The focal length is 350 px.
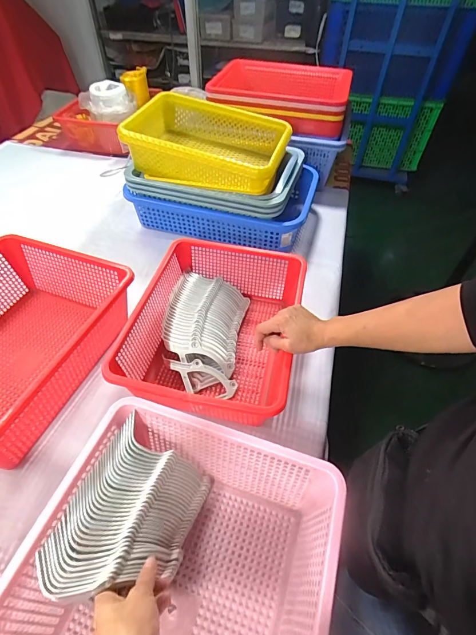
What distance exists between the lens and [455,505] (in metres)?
0.309

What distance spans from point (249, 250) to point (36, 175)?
94.1 centimetres

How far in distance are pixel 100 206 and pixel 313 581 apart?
3.389 ft

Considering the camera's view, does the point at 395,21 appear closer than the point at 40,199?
No

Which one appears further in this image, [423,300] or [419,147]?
[419,147]

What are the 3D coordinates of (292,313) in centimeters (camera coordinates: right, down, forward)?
(8.5, -0.6, 53.8)

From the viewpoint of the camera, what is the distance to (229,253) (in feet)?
2.318

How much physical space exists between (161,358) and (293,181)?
51.1cm

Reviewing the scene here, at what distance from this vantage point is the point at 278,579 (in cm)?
43.8

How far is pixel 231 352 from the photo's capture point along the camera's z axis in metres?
0.639

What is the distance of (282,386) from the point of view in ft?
1.595

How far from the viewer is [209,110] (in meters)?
0.906

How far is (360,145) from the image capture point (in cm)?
219.2

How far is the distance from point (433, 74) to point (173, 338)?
2150mm

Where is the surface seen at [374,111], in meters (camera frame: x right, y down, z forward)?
(0.821, -1.241, 2.085)

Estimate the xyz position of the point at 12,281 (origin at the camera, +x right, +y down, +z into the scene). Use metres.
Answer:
(-0.470, -0.076, 0.721)

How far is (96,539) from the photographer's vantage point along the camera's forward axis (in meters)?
0.389

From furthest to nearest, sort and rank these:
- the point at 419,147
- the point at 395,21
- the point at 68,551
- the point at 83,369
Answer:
the point at 419,147, the point at 395,21, the point at 83,369, the point at 68,551

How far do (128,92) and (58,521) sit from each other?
1247 millimetres

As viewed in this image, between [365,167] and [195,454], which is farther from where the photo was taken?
[365,167]

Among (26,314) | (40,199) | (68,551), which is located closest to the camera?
(68,551)

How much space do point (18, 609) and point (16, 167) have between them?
1.257m

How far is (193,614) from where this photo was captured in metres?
0.415
